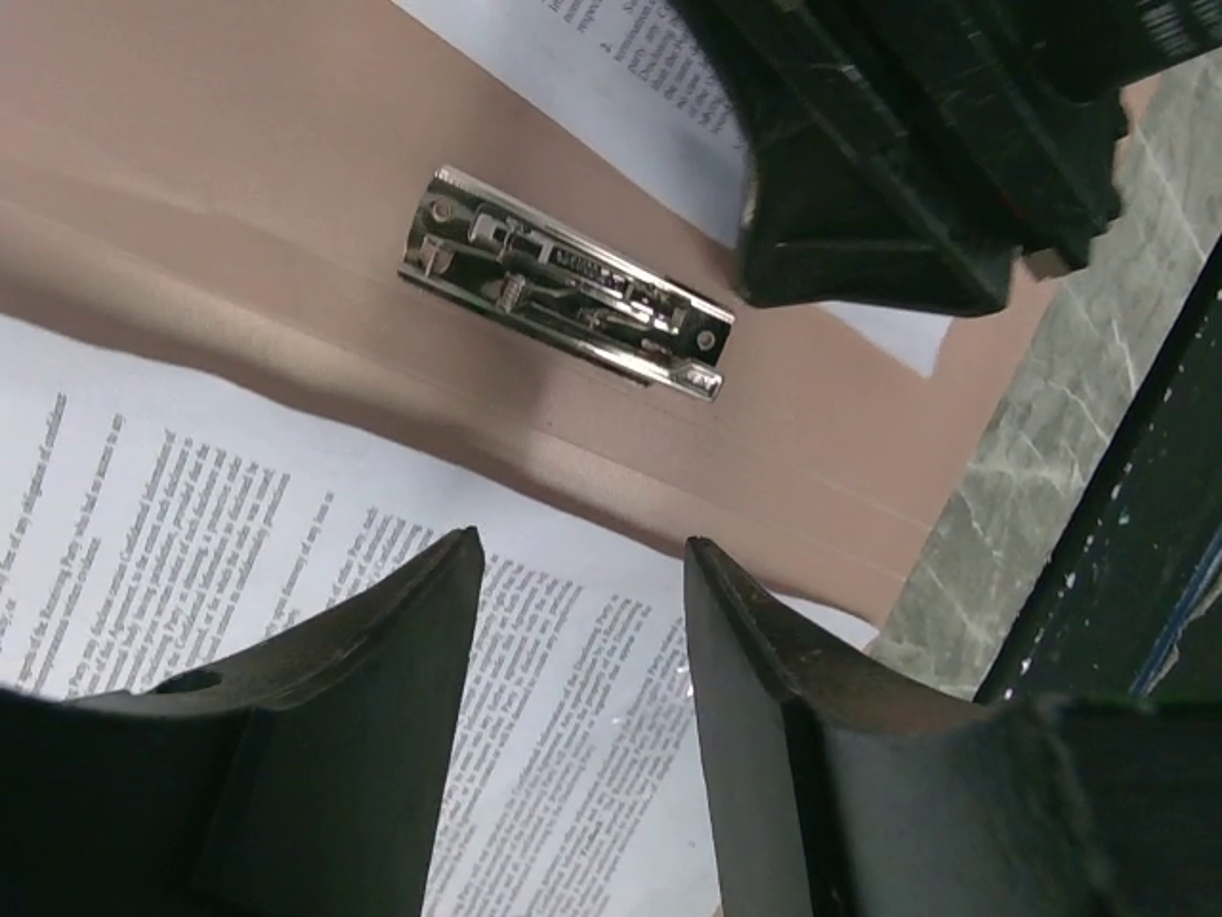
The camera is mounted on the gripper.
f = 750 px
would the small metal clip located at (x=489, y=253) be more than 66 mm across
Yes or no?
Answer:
no
